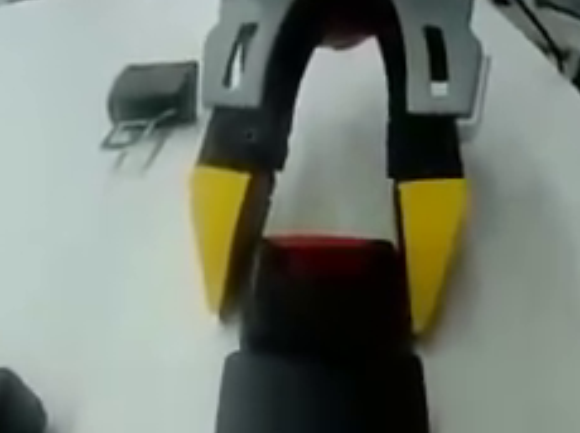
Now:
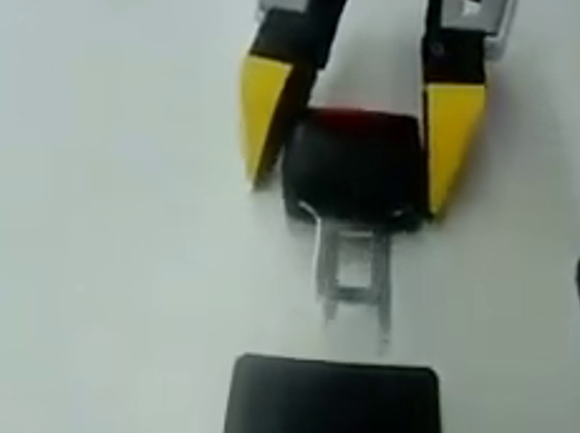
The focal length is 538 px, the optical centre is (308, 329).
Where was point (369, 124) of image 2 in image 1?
moved
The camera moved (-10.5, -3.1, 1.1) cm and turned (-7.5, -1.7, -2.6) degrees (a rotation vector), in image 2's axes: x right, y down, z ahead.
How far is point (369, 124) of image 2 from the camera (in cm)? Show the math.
In image 1: it moved, so can't triangulate
Depth ≈ 18.4 cm
